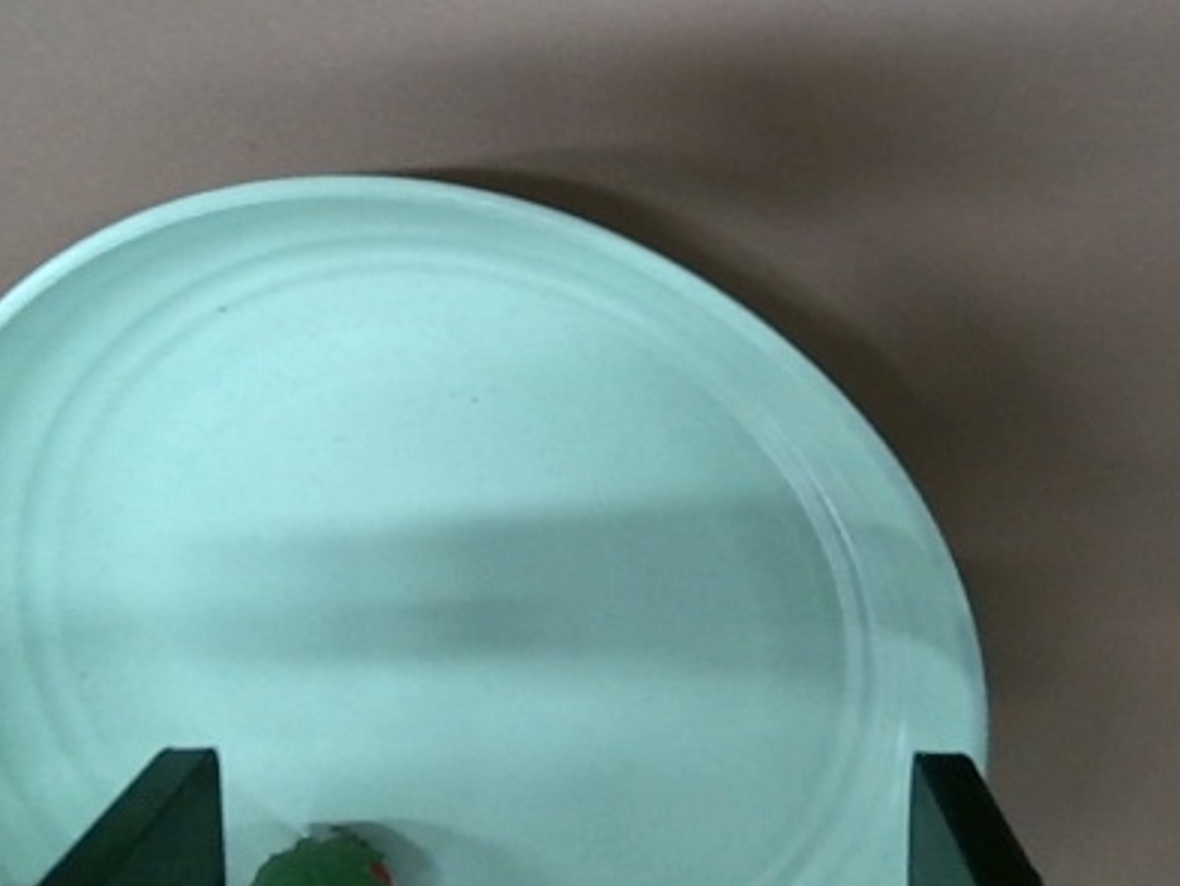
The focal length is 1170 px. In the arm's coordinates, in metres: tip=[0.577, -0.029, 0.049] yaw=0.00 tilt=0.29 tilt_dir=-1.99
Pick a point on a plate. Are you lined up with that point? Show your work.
Plate: at (424, 503)
Going straight down, the gripper lands at: (619, 581)
Offset right in the image ~ -0.035 m
Offset up in the image ~ 0.014 m
Image right, in the arm's axes = (cos(yaw), sin(yaw)) = (cos(0.00), sin(0.00)) = (1.000, 0.000)
Image up, in the arm's axes = (-sin(yaw), cos(yaw)) = (0.000, 1.000)
Move = offset right * image right + offset up * image up = -0.035 * (1.000, 0.000) + 0.014 * (0.000, 1.000) = (-0.035, 0.014) m
New position = tip + move = (0.577, -0.029) + (-0.035, 0.014) = (0.542, -0.015) m
Distance to move = sqrt((-0.035)**2 + 0.014**2) = 0.038 m
Lined up (within 0.02 m)? 0.038 >= 0.02, so no
